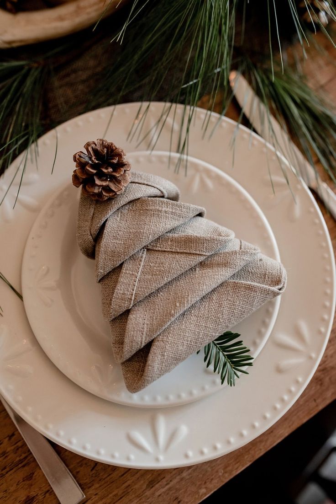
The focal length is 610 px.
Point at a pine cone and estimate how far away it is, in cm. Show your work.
Location: (101, 169)
Endpoints: (95, 142), (107, 199)
Span in pixels = √((107 − 95)² + (199 − 142)²) = 58 px
True span ≈ 4.7 cm
Distance = focal length × true span / span in pixels = 610 × 4.7 / 58 = 49.4 cm
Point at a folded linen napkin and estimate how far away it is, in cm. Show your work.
Location: (169, 276)
Endpoints: (84, 191), (217, 336)
Span in pixels = √((217 − 84)² + (336 − 191)²) = 197 px
True span ≈ 15.8 cm
Distance = focal length × true span / span in pixels = 610 × 15.8 / 197 = 48.9 cm
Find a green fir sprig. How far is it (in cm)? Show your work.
Location: (228, 356)
Endpoints: (220, 335), (235, 384)
Span in pixels = √((235 − 220)² + (384 − 335)²) = 51 px
True span ≈ 4.2 cm
Distance = focal length × true span / span in pixels = 610 × 4.2 / 51 = 50.2 cm
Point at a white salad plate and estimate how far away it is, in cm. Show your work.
Location: (80, 292)
Endpoints: (42, 345), (253, 202)
Span in pixels = √((253 − 42)² + (345 − 202)²) = 255 px
True span ≈ 22.4 cm
Distance = focal length × true span / span in pixels = 610 × 22.4 / 255 = 53.6 cm
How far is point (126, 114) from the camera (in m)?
0.578
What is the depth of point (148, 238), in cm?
48.5
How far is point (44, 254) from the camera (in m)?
0.535
